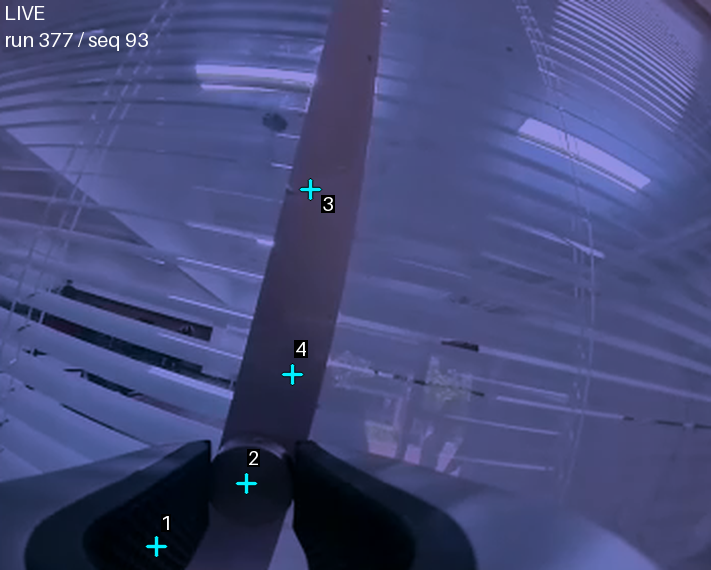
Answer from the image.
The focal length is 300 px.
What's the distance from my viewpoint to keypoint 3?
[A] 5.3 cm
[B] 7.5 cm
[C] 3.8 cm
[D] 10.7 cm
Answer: D
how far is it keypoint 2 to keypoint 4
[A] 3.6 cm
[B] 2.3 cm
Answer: A
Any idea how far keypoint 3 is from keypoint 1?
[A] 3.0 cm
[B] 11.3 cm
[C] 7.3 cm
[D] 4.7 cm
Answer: B
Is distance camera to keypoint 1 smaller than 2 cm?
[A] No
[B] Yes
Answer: A
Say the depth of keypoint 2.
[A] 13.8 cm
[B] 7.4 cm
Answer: B
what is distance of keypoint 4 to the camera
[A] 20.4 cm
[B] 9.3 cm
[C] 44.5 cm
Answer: B
